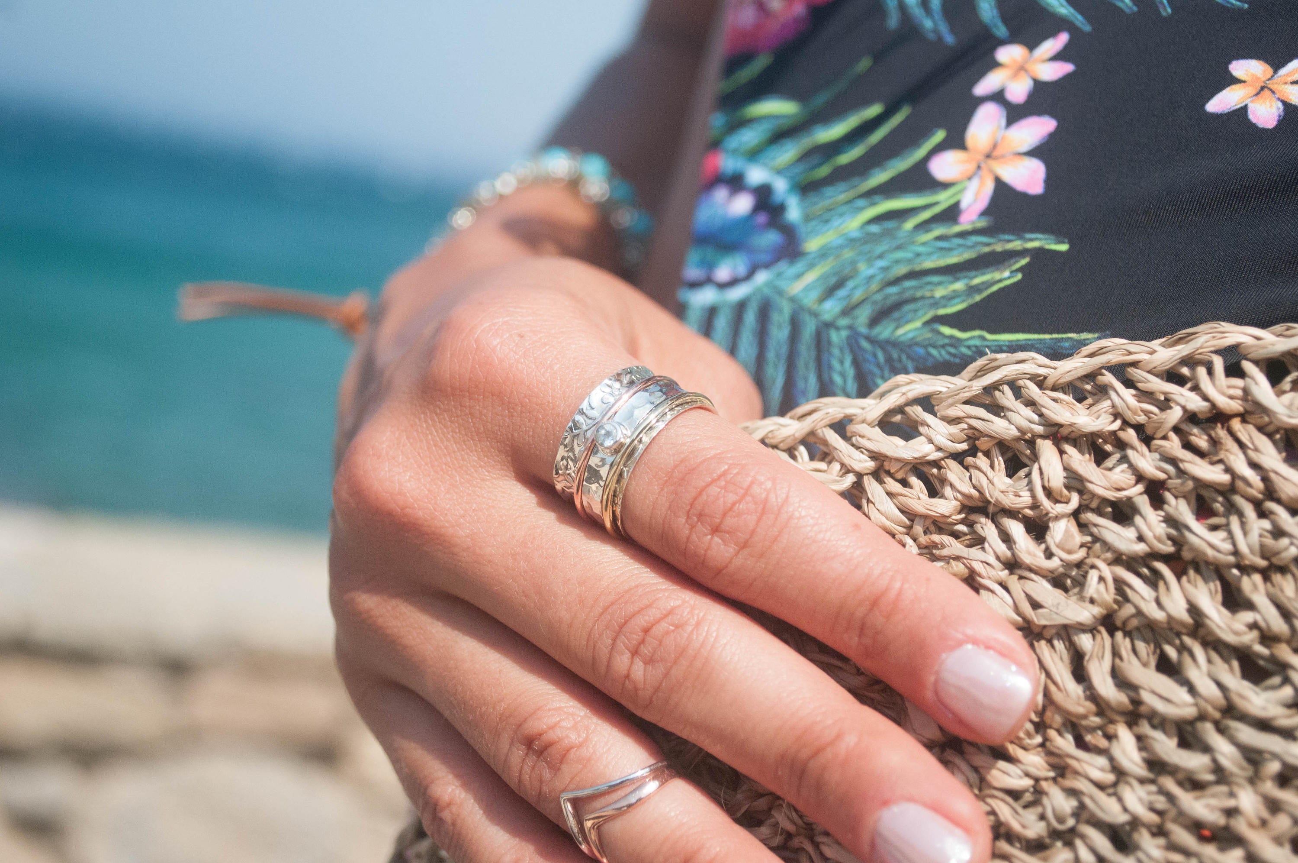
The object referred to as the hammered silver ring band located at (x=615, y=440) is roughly 0.8 in long.
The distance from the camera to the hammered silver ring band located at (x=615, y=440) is 5.1 in.
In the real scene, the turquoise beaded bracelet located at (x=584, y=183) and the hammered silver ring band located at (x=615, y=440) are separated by 5.8 in, point to point.
